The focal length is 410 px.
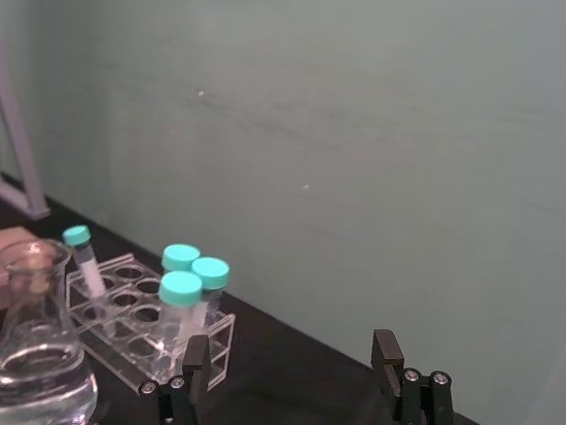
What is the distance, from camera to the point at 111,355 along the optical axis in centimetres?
40.4

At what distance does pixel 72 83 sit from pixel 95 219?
42.3 cm

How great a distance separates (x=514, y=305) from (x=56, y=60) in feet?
4.430

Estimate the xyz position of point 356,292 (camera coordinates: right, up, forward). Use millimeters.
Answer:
(156, -171, 869)

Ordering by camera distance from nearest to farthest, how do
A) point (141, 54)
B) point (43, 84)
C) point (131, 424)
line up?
point (131, 424), point (141, 54), point (43, 84)

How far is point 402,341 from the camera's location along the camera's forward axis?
845mm

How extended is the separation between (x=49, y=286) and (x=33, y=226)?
0.404 m

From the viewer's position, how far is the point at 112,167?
1.178 metres

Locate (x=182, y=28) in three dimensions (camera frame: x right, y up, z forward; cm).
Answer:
(-23.7, 43.5, 94.0)

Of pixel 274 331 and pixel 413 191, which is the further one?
pixel 413 191

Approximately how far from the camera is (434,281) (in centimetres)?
77.7

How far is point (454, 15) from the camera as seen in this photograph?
2.132 ft

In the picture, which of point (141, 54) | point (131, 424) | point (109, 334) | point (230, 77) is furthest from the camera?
point (141, 54)

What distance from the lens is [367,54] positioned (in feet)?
2.414

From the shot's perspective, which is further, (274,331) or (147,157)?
(147,157)

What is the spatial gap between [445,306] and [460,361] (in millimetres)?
118

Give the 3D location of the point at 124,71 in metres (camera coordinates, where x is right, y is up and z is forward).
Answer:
(-0.426, 0.378, 1.065)

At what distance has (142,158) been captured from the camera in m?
1.104

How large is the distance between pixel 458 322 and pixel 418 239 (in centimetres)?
17.6

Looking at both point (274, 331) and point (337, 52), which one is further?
point (337, 52)

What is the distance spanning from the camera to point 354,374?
44.7 cm

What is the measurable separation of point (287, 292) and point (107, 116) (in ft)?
2.338

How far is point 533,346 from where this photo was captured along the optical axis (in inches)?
28.17
